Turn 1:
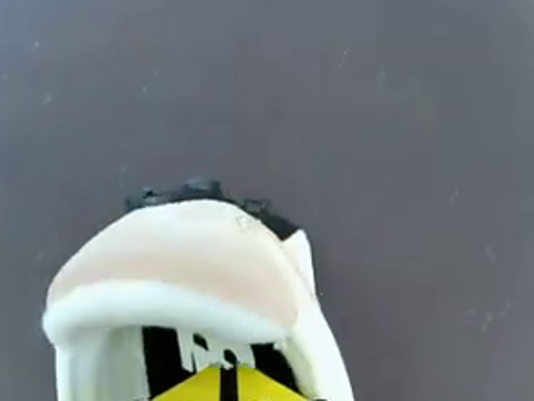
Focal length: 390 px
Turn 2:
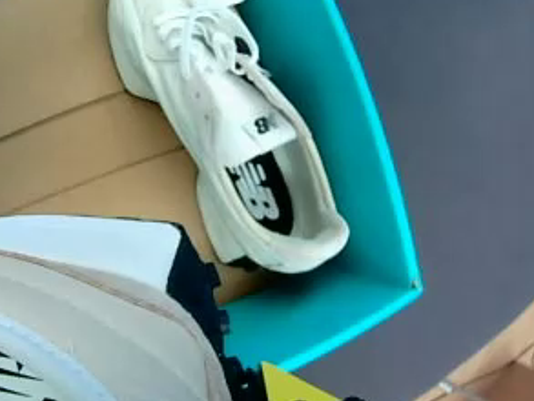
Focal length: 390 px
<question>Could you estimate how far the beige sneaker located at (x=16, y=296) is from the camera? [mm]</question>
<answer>67</answer>
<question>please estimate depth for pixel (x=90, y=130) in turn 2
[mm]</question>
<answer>300</answer>
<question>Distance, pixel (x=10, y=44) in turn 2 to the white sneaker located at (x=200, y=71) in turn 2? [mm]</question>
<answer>197</answer>
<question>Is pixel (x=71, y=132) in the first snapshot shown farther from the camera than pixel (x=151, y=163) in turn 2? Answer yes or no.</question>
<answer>no</answer>
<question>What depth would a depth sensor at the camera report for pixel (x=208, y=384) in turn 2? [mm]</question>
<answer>78</answer>
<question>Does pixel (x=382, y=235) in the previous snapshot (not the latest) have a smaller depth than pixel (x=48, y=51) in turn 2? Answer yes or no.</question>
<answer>yes</answer>
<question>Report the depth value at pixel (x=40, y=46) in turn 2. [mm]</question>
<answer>283</answer>
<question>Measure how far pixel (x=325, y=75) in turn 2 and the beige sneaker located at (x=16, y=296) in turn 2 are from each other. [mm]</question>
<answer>237</answer>
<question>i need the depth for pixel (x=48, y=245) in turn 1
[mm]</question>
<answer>178</answer>
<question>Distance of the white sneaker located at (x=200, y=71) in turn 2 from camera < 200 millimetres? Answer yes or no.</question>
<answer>no</answer>
